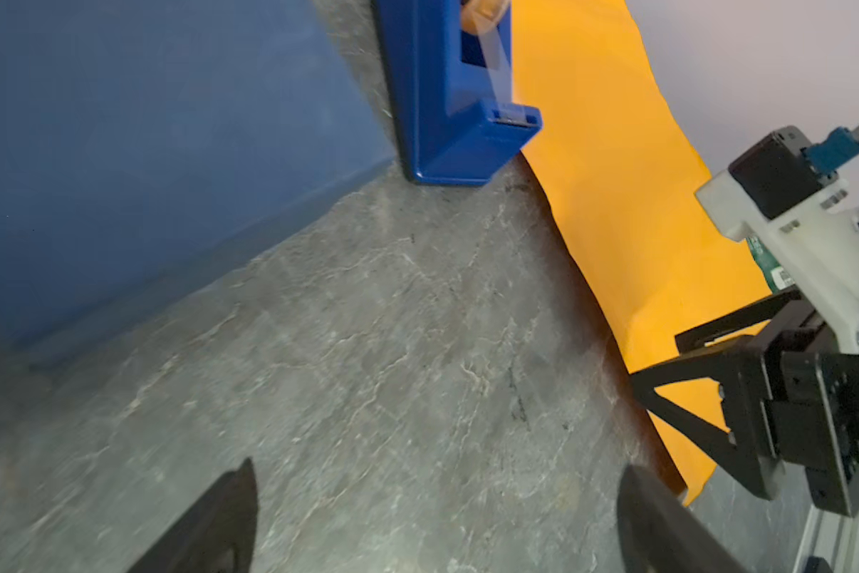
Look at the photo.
With the gripper as reference, the box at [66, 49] sits to the left.
From the hand camera's perspective, the box is offset from the gripper centerline by 6.8 cm up.
The approach depth from the fingertips to the box is about 8.4 cm.
